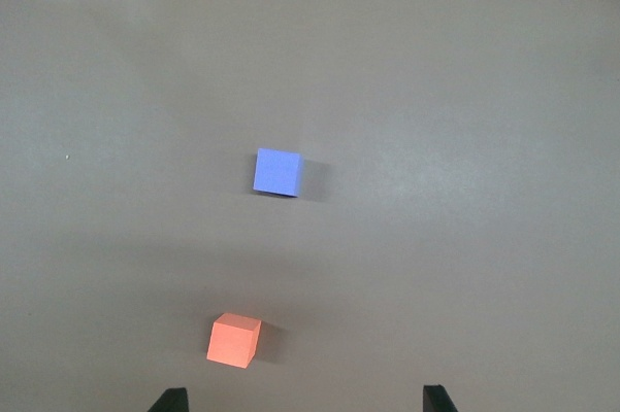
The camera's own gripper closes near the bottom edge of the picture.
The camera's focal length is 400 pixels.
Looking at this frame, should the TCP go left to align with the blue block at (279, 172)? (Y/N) Y
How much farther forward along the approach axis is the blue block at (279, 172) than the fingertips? 421 millimetres
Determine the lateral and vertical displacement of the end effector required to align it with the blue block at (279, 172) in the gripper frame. 61 millimetres left, then 120 millimetres up
